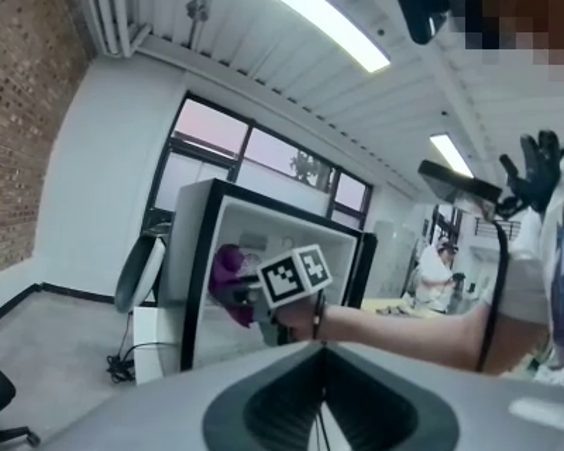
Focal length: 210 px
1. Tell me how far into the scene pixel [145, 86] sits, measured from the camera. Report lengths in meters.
The depth is 1.84 meters.
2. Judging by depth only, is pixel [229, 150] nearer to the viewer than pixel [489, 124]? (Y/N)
N.
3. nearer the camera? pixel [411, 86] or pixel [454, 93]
pixel [454, 93]
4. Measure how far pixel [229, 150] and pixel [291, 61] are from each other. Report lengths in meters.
My estimate is 1.23 meters.
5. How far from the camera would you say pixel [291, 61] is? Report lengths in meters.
It's roughly 1.73 meters from the lens.
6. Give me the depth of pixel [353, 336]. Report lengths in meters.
Estimated at 0.26 meters.
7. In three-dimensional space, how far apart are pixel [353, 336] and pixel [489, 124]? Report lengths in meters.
Just about 2.45 meters.
